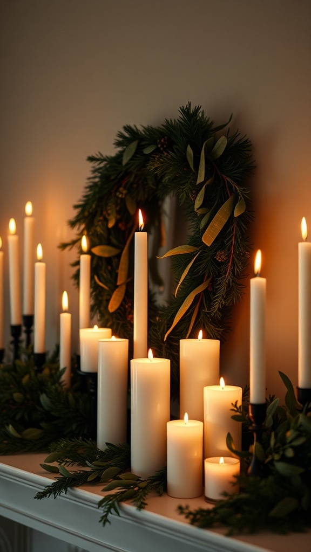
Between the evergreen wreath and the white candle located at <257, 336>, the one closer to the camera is the white candle.
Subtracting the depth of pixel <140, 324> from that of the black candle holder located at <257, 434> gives -0.18 m.
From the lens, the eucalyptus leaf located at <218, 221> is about 1.35 m away.
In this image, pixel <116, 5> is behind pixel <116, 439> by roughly 0.30 m.
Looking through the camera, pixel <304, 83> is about 1.35 m away.
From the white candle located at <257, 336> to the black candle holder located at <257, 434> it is 0.15 m.
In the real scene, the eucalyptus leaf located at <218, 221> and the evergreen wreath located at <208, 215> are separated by 0.03 m, point to point.
